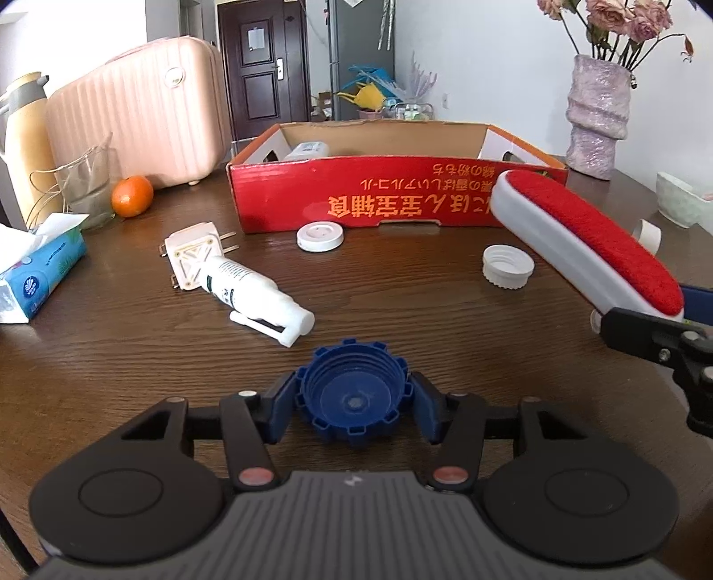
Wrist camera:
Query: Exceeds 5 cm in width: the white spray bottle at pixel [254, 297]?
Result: No
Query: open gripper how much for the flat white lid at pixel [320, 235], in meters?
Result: 0.041 m
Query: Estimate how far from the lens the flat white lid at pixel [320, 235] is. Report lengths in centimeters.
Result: 28.0 cm
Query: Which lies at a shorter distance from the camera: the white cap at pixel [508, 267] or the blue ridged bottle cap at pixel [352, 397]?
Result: The blue ridged bottle cap
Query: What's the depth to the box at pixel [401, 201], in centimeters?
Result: 28.9 cm
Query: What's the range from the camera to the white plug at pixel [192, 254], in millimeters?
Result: 229 mm
